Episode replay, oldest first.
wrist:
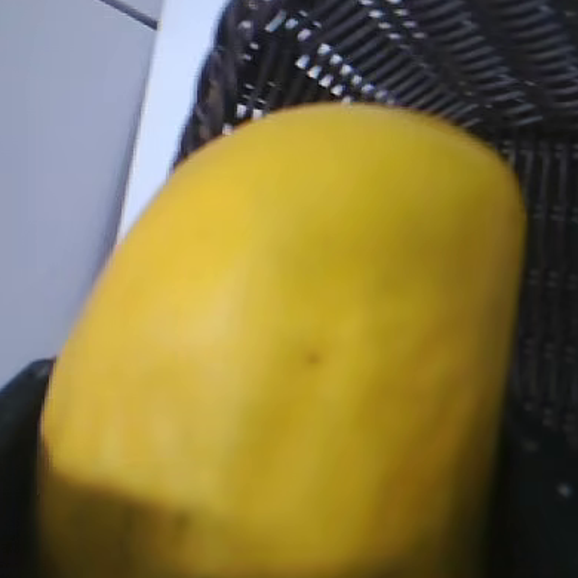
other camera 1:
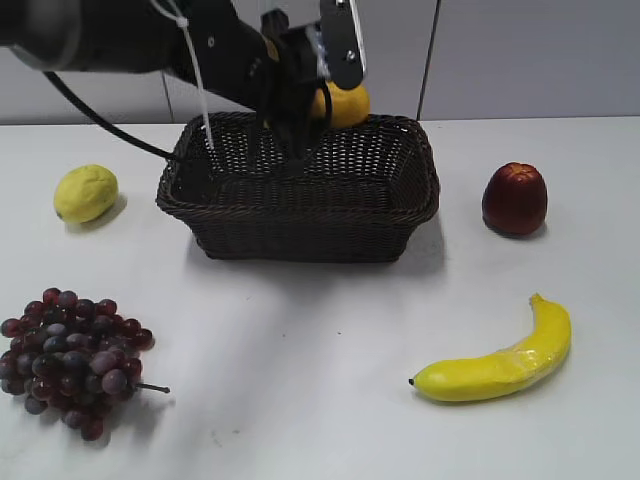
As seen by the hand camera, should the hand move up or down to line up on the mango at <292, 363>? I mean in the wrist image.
up
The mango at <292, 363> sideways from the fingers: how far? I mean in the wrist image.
right by 0.4 centimeters
